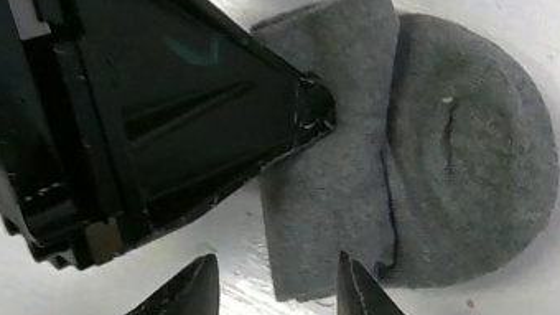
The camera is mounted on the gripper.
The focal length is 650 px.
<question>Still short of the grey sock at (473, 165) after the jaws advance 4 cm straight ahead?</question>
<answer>Yes.</answer>
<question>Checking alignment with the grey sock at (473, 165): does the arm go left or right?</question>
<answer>The grey sock at (473, 165)? right.</answer>
